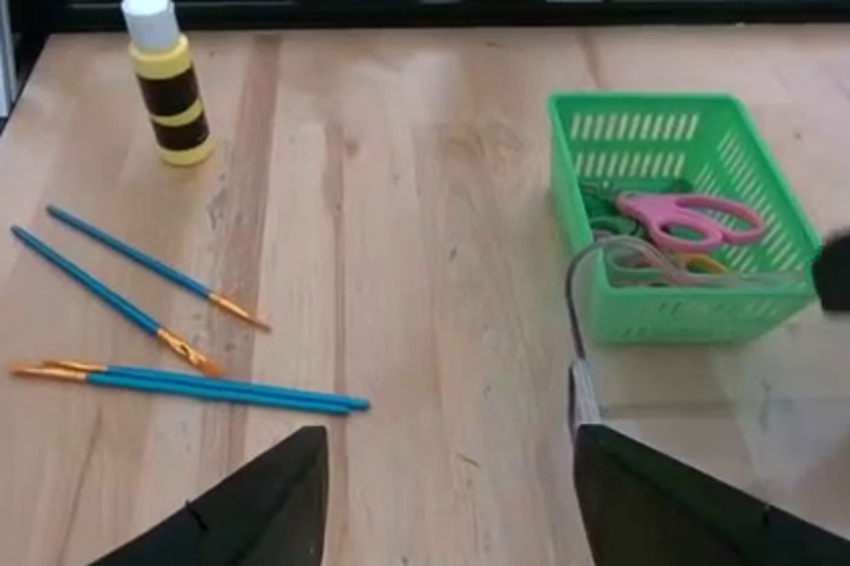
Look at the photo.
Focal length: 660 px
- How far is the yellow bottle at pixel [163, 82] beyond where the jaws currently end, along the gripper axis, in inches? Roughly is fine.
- About 12 inches.
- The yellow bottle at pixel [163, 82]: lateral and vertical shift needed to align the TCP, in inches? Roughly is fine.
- Left 6 inches / up 2 inches.
